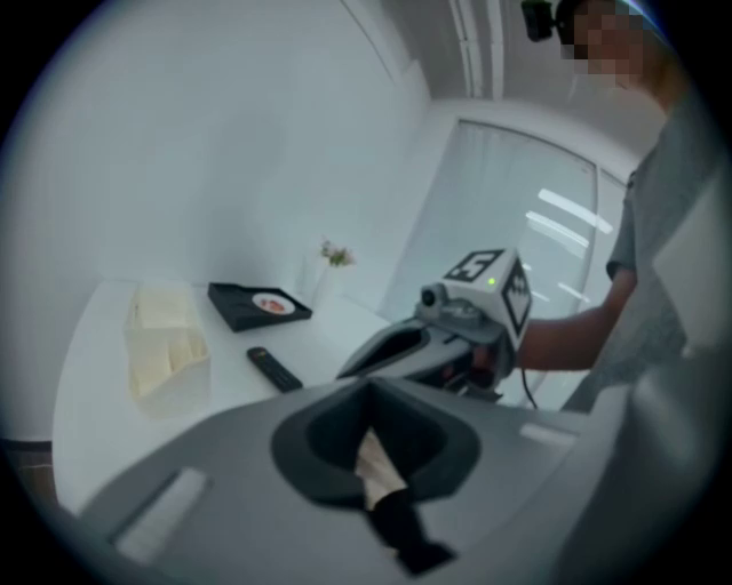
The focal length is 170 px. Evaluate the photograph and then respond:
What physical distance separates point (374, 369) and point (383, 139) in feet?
3.929

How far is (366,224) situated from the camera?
3.481 feet

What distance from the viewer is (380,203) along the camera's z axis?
1.073 metres

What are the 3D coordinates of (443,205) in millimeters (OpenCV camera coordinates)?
(469, -542, 952)

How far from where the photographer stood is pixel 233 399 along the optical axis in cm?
21.5

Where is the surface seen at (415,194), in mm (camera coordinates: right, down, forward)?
(316, -641, 1021)

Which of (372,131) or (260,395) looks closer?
(260,395)

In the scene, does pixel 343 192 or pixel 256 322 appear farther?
pixel 343 192

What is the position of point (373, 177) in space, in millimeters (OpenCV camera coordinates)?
(35, -683, 914)

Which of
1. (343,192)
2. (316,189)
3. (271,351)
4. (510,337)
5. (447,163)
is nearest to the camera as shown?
(510,337)

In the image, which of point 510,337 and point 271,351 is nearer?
point 510,337

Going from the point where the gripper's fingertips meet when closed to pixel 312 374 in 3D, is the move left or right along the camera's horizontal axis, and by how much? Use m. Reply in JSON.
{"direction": "left", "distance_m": 0.135}

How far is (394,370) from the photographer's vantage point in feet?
0.352

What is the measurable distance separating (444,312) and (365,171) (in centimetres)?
98.1

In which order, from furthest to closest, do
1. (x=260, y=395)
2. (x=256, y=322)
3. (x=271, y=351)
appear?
(x=256, y=322)
(x=271, y=351)
(x=260, y=395)

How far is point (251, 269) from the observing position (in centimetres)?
60.2

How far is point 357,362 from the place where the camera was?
14.1 cm

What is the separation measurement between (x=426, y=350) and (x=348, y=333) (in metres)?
0.576

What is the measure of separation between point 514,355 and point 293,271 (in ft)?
2.722

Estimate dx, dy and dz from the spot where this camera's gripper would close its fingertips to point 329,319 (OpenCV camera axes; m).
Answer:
(-0.169, 0.063, 0.614)

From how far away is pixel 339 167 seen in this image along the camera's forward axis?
2.319 ft

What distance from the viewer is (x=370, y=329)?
0.810 meters

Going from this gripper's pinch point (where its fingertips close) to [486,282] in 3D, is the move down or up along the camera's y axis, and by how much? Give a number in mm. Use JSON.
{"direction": "up", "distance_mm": 61}

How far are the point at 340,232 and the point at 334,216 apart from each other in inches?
4.07

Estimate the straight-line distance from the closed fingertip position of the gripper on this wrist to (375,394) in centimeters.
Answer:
1.9

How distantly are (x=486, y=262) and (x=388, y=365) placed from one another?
120 mm

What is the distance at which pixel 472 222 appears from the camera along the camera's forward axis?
879 mm
